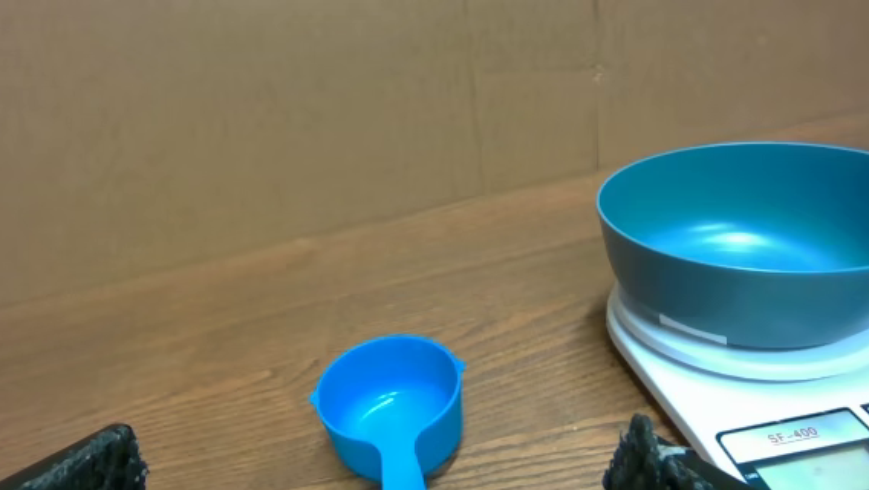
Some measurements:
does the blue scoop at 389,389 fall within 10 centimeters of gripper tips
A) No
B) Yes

A)

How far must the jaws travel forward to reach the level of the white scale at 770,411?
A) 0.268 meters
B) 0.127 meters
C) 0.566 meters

B)

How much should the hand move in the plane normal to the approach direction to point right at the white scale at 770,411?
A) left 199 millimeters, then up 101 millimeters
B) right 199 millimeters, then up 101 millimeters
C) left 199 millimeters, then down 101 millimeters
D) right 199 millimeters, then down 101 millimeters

D)

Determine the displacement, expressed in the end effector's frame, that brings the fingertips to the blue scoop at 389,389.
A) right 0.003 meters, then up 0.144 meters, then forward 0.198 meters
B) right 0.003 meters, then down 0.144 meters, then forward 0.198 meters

B)

